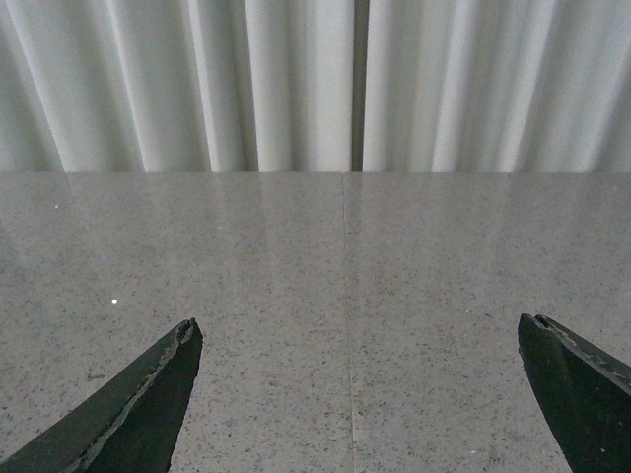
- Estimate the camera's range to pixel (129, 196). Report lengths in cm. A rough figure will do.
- 57 centimeters
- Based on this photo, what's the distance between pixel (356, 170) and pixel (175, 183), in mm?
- 304 millimeters
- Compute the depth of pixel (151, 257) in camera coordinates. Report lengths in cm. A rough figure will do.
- 43 centimeters
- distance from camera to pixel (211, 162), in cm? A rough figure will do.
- 68 centimeters
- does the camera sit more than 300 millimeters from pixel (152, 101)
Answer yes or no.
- Yes
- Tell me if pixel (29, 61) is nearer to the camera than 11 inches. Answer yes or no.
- No
